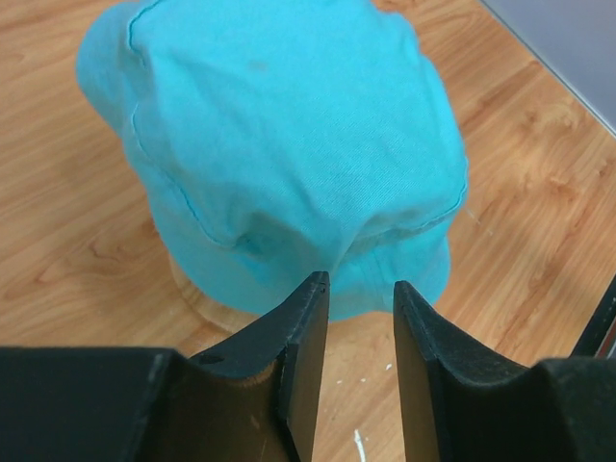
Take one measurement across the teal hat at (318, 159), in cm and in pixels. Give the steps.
Physical size ≈ 14.2 cm
Edges: (129, 159), (466, 159)
Size in pixels = 466 − 129 = 337 px
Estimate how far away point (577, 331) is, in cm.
44.6
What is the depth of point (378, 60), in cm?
17.0
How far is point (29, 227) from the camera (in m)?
0.31
